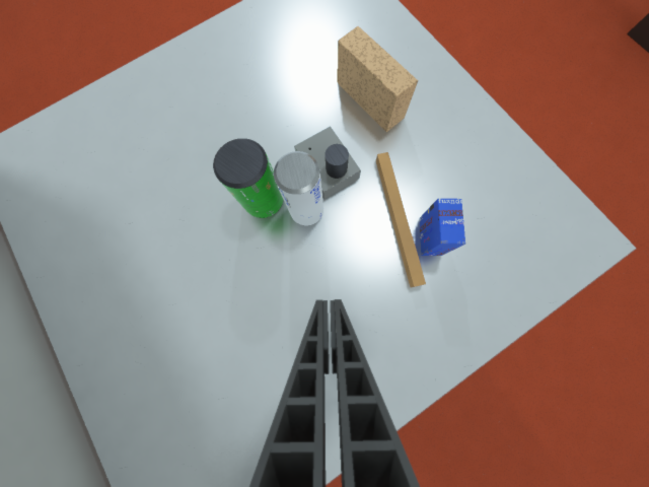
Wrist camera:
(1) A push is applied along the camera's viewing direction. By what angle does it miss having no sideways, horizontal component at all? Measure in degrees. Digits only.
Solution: 13
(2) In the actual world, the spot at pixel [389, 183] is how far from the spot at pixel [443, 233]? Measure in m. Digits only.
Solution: 0.12
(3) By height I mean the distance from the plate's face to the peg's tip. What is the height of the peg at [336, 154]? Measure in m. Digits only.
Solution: 0.04
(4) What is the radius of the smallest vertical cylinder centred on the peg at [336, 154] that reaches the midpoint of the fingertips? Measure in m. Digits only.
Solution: 0.21
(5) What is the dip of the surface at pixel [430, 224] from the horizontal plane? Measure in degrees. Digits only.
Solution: 90
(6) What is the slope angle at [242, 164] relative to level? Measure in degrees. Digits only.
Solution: 0
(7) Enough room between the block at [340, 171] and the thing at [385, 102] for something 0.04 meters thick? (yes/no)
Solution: yes
